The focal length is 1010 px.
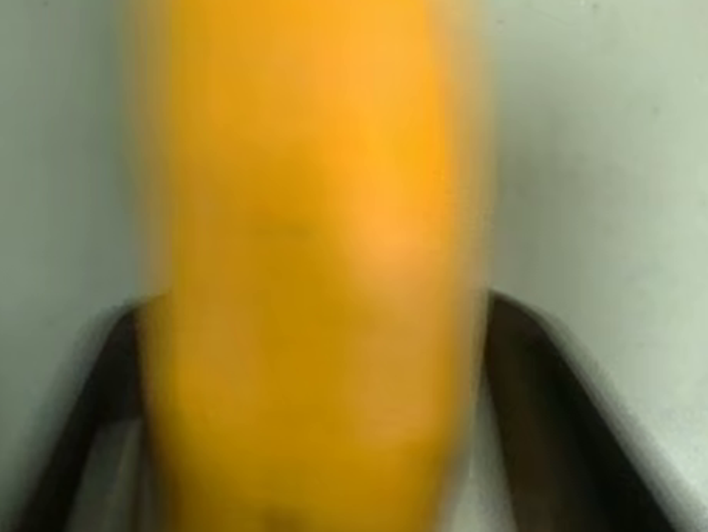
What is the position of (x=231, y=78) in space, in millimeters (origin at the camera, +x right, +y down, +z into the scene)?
(-11, -17, 92)

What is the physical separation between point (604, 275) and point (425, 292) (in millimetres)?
49

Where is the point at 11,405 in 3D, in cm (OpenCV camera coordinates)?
(-4.7, 1.9, 13.3)

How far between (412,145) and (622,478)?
3.5cm

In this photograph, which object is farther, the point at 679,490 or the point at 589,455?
the point at 679,490

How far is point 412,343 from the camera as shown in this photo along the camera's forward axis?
9.7cm

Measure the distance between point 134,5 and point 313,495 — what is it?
67mm

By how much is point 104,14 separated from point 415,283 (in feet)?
0.192

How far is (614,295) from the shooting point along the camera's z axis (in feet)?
0.456

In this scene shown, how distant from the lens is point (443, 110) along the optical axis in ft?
0.318

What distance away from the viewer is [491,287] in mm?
137

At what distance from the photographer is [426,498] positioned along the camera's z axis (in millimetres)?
101

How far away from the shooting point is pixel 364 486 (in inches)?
3.85

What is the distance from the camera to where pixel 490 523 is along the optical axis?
0.456ft

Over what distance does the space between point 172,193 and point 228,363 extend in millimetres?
17

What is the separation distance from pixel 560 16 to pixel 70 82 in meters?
0.062

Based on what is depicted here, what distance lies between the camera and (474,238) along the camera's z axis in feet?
0.446

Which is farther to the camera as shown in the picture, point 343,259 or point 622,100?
point 622,100

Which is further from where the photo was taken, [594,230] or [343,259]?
[594,230]

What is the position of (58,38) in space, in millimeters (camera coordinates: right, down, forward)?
(-38, -29, 127)

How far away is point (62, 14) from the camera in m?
0.127
